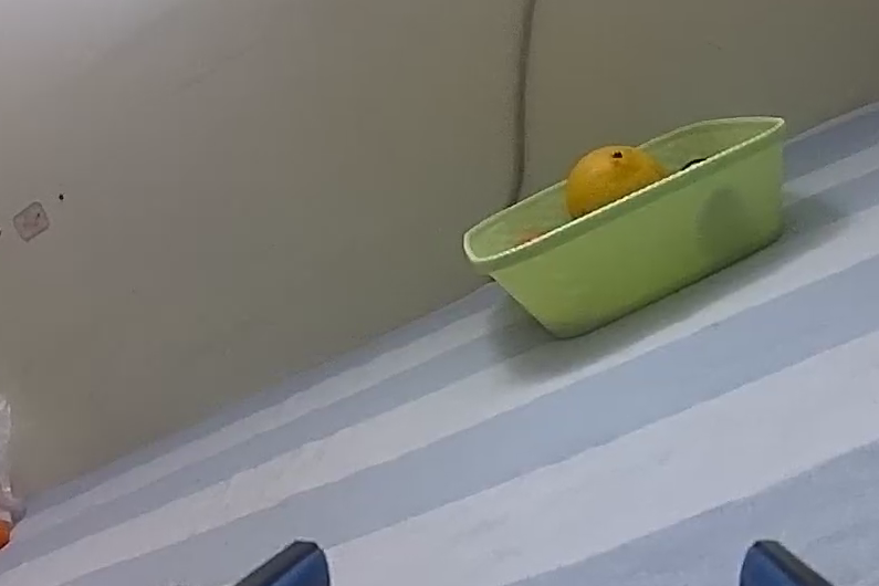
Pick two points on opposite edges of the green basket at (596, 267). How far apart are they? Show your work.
Actual span ≈ 15.1 cm
Edges: (504, 289), (782, 160)
Span in the image = √((782 − 504)² + (289 − 160)²) = 306 px
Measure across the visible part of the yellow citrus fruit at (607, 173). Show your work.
Actual span ≈ 5.6 cm
Edges: (565, 193), (649, 154)
Span in the image = √((649 − 565)² + (193 − 154)²) = 93 px
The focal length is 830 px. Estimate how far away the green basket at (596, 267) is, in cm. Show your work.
Depth = focal length × actual span ÷ span in the image = 830 × 15.1 ÷ 306 = 41.0 cm
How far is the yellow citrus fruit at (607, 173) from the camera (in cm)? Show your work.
Depth = focal length × actual span ÷ span in the image = 830 × 5.6 ÷ 93 = 50.0 cm
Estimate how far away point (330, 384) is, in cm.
55.4
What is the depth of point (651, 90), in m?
0.562
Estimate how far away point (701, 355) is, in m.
0.327
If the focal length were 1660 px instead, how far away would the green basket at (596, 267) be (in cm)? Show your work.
Depth = focal length × actual span ÷ span in the image = 1660 × 15.1 ÷ 306 = 81.9 cm
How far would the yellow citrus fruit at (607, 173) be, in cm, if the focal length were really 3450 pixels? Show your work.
Depth = focal length × actual span ÷ span in the image = 3450 × 5.6 ÷ 93 = 207.7 cm
